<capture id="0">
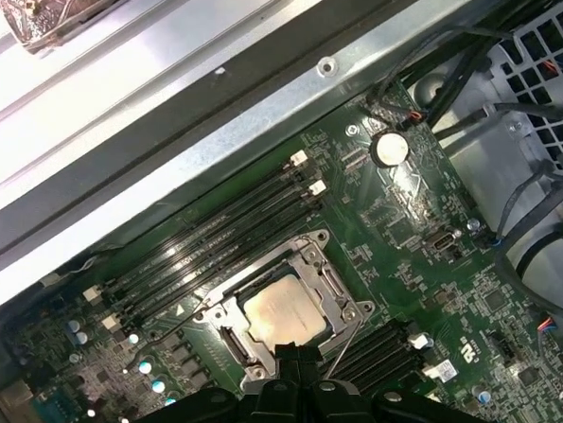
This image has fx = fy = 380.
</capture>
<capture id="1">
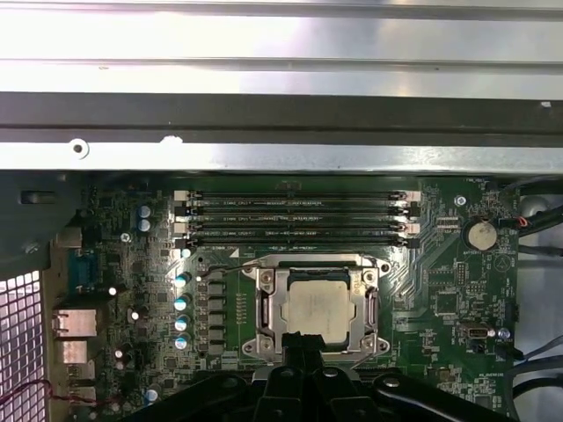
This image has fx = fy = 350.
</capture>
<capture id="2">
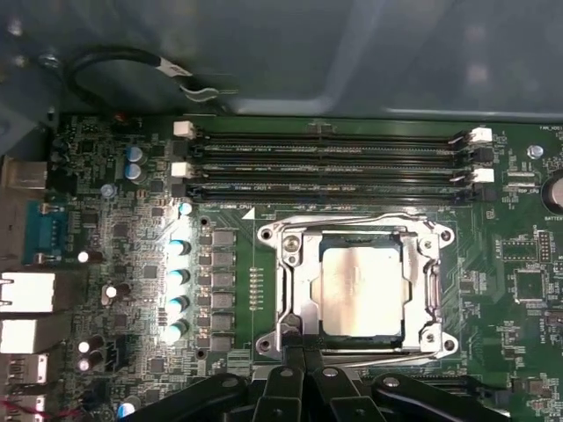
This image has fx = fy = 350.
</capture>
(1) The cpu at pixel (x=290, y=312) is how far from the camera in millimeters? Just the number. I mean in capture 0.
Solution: 238
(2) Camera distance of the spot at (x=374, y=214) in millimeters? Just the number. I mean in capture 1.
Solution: 240
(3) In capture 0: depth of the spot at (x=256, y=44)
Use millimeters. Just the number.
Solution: 89
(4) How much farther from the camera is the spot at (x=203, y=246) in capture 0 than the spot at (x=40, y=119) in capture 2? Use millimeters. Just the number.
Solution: 102
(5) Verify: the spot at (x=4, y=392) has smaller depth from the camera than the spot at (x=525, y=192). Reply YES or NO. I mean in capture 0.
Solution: YES.
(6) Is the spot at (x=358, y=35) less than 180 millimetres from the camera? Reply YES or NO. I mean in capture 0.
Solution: YES.
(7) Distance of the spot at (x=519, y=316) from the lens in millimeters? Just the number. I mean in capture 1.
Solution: 265
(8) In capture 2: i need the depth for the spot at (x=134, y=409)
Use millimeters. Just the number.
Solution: 170
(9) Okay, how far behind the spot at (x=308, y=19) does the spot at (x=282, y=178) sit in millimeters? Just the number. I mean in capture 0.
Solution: 151
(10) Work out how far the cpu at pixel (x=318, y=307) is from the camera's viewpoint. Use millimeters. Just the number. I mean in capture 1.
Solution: 236
